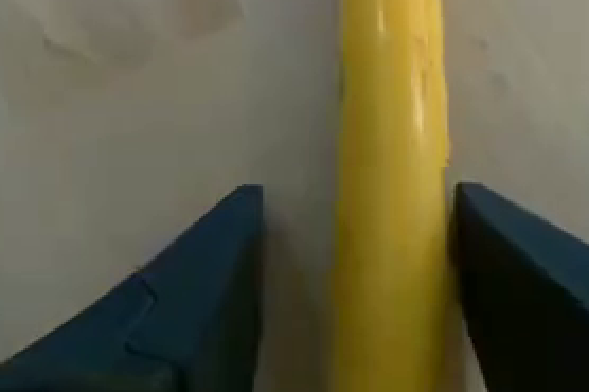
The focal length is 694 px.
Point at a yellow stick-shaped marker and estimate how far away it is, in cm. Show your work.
Location: (388, 89)
Edge pixels: (338, 147), (448, 147)
Size in the image = 448 - 338 = 110 px
Real size ~ 1.6 cm
Depth = focal length * real size / size in the image = 694 * 1.6 / 110 = 10.1 cm
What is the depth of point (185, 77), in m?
0.116
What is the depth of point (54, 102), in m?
0.115
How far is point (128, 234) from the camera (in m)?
0.108
